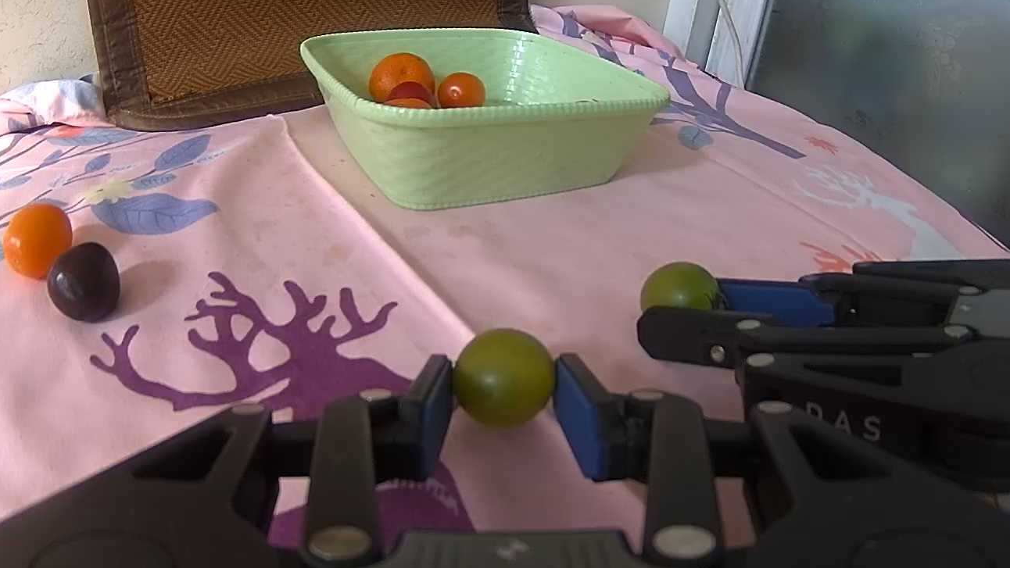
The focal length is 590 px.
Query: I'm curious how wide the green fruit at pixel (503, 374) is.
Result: 1.0 inches
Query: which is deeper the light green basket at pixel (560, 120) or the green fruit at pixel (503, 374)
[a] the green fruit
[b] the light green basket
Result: [b] the light green basket
